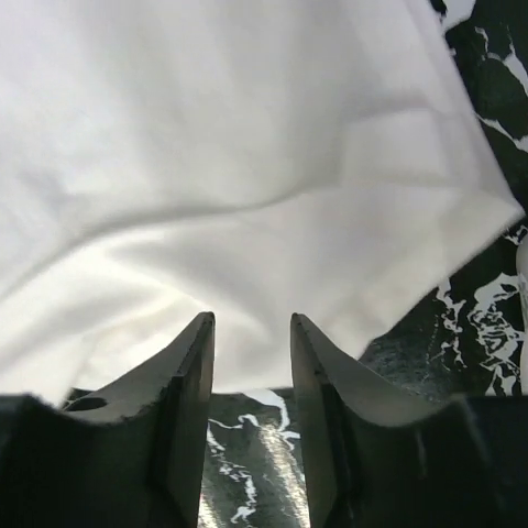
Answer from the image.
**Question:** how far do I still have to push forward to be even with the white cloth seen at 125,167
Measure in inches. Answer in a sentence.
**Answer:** Only counting the approach direction, the white cloth seen at 125,167 is forward of the fingertip plane by 3.7 inches.

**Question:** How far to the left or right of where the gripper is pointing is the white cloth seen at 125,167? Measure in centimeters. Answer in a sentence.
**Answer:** Measured left/right from the fingertips, the white cloth seen at 125,167 sits 6.3 centimeters to the left.

